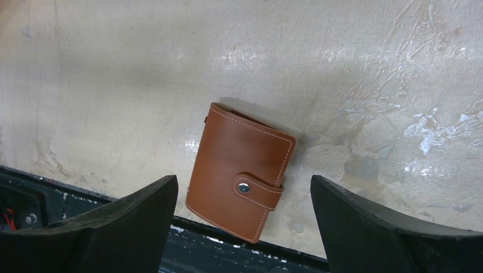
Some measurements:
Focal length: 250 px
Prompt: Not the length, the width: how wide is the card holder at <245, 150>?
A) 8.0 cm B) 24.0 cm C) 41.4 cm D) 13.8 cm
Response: A

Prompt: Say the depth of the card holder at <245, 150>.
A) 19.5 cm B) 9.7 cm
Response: A

